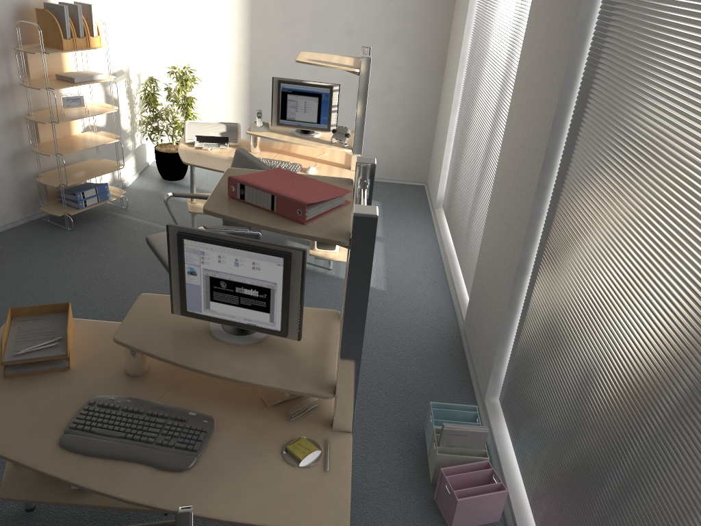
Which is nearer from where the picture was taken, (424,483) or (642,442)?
(642,442)

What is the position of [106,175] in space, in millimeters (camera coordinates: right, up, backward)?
(-2257, 807, -5615)

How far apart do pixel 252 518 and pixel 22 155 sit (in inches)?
162

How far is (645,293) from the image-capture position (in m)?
1.88

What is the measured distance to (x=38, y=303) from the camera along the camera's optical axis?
3.96 m

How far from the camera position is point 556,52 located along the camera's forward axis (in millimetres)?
2713

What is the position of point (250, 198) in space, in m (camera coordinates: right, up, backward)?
(-0.32, 0.21, -1.96)

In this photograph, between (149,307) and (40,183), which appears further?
(40,183)

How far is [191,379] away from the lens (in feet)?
7.61

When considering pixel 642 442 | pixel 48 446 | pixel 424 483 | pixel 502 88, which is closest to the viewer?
pixel 642 442

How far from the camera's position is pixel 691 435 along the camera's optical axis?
158cm

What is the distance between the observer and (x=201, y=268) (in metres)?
2.20

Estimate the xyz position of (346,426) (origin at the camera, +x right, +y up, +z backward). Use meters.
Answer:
(-0.02, -0.57, -2.13)

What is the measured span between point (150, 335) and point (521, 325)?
1813mm

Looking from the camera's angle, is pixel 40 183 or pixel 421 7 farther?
pixel 421 7

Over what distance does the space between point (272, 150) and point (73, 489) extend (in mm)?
3115

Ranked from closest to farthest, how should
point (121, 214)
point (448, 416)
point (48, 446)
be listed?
point (48, 446) → point (448, 416) → point (121, 214)

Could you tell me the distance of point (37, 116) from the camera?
463cm

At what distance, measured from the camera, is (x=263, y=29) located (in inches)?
233

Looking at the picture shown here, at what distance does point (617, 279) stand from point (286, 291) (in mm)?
1144

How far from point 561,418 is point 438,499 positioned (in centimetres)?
72

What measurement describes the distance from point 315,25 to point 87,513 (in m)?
4.79

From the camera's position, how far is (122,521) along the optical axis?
258 centimetres
